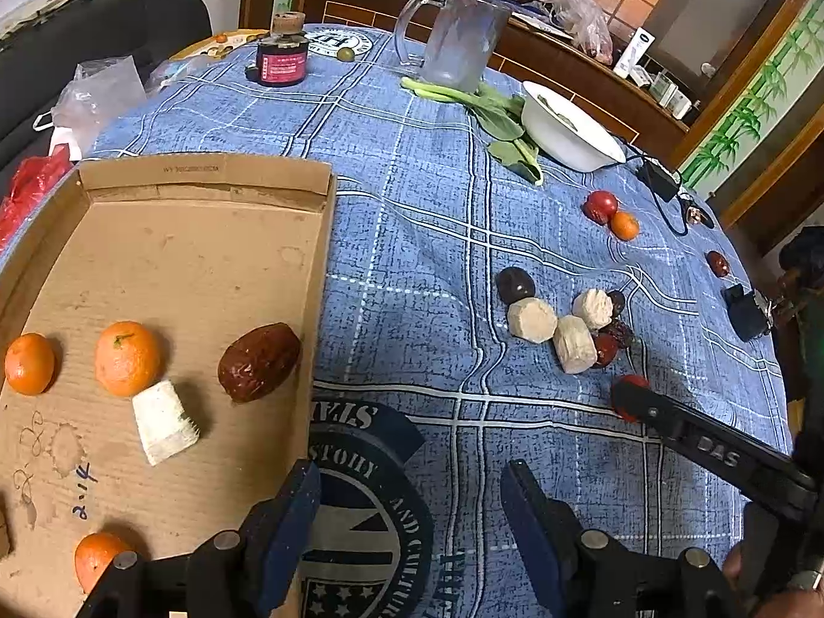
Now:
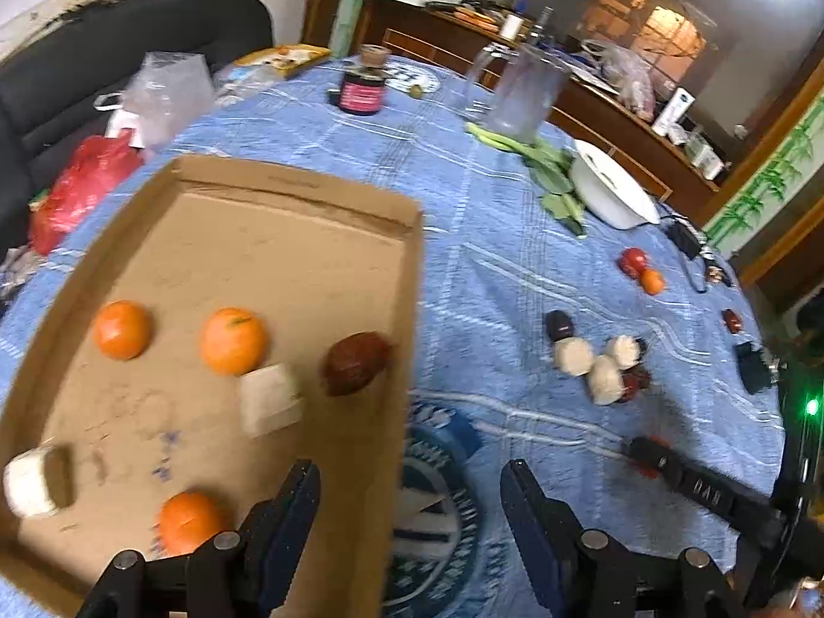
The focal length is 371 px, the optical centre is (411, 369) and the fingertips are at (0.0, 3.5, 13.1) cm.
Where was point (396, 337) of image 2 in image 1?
[305, 325]
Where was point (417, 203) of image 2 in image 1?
[331, 166]
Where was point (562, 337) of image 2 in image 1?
[518, 299]
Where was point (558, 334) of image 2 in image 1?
[514, 296]
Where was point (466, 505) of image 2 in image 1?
[407, 516]
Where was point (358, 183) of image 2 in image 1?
[269, 156]
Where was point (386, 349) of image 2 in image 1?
[297, 342]
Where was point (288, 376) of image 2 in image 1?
[173, 393]
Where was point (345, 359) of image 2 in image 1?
[237, 362]
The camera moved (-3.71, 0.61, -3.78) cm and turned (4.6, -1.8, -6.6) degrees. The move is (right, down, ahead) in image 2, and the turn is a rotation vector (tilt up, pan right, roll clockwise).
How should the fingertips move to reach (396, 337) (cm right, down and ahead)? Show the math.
Match in image 1: (305, 325)
Lens distortion: small
Without the rotation = (305, 325) rotated by (-4.6, 1.8, 6.6) degrees = (322, 344)
Shift in x = 322 - 396 = -74 px
Pixels from centre = 322 - 411 = -89 px
Depth = (focal length × move right - pixels from centre × move ahead) / shift = (371 × (-3.71) - (-89) × (-3.78)) / (-74) = (-1376.41 - 336.42) / (-74) = -1712.83 / (-74) = 23.1 cm
Right of the camera = (x - centre x) × depth / focal length = (396 - 411) × 23.1 / 371 = -0.9 cm
Down from the camera = (y - centre y) × depth / focal length = (337 - 369) × 23.1 / 371 = -2.0 cm
Offset = (right, down, depth) - fingertips = (-0.9, -2.0, 23.1) - (0.0, 3.5, 13.1) = (-0.9, -5.5, 10.0) cm
If I closed now, would that point be between the fingertips? no
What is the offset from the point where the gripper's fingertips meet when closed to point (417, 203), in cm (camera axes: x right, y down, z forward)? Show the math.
Match in image 1: (331, 166)
Lens distortion: too large to triangulate
Depth ≈ 25.0 cm
Right of the camera ≈ 0.5 cm
Down from the camera ≈ -12.0 cm
Offset = (right, down, depth) - fingertips = (0.5, -12.0, 25.0) - (0.0, 3.5, 13.1) = (0.5, -15.5, 11.9) cm
If I closed now, would that point be between the fingertips? no
